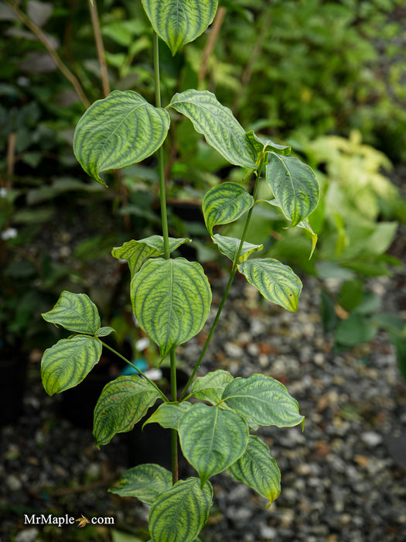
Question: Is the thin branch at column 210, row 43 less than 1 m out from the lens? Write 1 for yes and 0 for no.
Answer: 0

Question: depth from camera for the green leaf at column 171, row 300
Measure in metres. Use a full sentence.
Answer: The green leaf at column 171, row 300 is at a depth of 0.76 m.

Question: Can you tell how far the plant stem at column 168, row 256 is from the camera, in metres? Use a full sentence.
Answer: The depth at the plant stem at column 168, row 256 is 0.80 m.

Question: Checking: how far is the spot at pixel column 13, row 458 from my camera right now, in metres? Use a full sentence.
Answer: Seen from the camera, the spot at pixel column 13, row 458 lies at a depth of 1.28 m.

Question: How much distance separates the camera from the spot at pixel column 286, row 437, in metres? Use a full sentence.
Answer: The spot at pixel column 286, row 437 is at a depth of 1.43 m.

